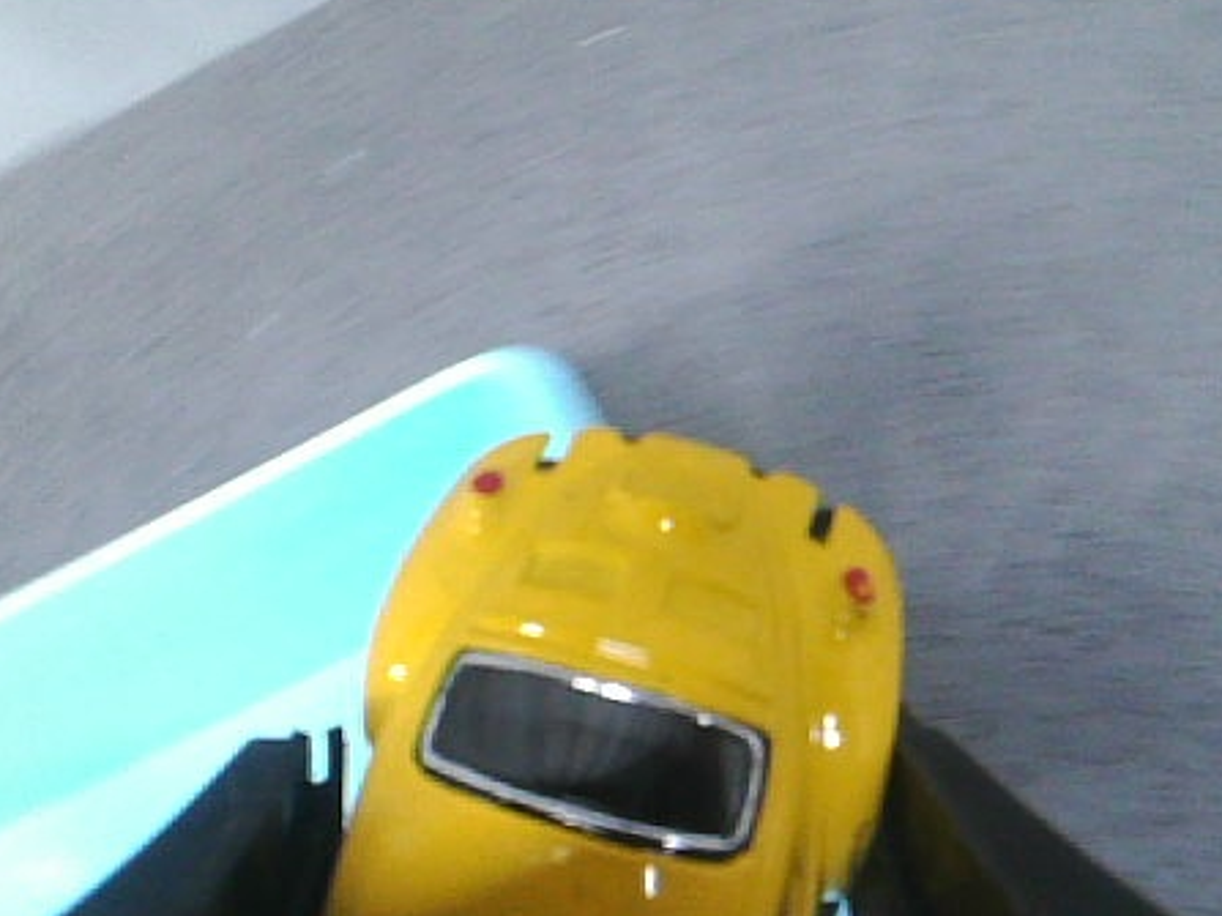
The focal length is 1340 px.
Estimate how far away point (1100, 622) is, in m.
0.33
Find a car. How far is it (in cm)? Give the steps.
Location: (632, 687)
Edges: (356, 806), (830, 902)
Apparent size = √((830 − 356)² + (902 − 806)²) = 484 px
True size ≈ 3.8 cm
Depth = focal length × true size / apparent size = 1340 × 3.8 / 484 = 10.5 cm
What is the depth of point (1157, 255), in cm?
35.2
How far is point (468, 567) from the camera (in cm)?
11.1
